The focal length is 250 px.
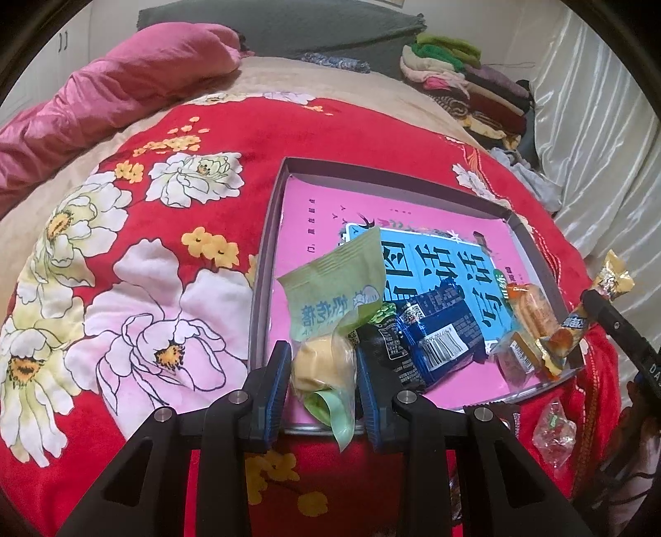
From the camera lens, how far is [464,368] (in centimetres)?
16.1

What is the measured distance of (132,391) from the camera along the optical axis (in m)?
0.100

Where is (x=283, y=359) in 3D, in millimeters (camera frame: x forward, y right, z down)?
(102, -18, 32)

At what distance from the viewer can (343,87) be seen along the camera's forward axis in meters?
0.663

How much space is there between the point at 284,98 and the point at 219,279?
457 millimetres

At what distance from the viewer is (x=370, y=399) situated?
7.9 centimetres

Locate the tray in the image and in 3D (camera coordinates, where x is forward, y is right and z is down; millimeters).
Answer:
[265,264], at (161, -39, -12)

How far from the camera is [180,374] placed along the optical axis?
0.131 metres

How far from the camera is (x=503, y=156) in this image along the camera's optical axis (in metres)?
1.118

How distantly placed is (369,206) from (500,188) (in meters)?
0.361

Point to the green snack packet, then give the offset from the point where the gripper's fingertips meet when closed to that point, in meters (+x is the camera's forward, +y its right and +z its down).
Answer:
(337, 298), offset (-0.024, 0.005, -0.028)

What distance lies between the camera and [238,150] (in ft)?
0.842

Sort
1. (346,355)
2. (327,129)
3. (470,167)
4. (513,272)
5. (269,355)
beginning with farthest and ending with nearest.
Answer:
(470,167)
(327,129)
(513,272)
(269,355)
(346,355)

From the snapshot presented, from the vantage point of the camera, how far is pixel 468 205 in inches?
10.63

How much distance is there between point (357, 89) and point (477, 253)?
79.9 centimetres

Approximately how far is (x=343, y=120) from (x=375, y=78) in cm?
109.4

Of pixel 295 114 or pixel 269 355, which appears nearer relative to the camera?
pixel 269 355

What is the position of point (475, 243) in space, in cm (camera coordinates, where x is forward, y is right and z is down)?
(24.9, 16.9, -4.4)

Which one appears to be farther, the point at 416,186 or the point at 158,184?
the point at 416,186
